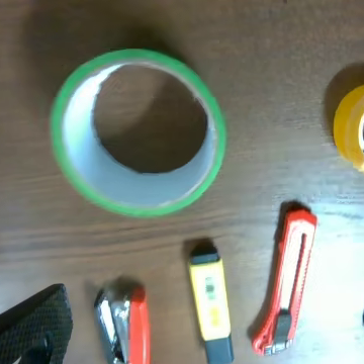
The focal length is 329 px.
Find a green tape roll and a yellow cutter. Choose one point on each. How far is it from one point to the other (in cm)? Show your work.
Green tape roll: at (140, 132), depth ≈ 22.0 cm
Yellow cutter: at (210, 302), depth ≈ 26.2 cm
Gap across the image ≈ 13.8 cm
Depth gap = 26.2 - 22.0 = 4.2 cm
Straight-line distance = √(gap across the image² + depth gap²) = √(13.8² + 4.2²) = 14.4 cm
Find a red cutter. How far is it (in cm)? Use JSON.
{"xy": [285, 278], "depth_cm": 26.7}
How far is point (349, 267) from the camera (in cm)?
28.1
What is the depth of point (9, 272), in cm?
25.2
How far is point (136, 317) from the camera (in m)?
0.256
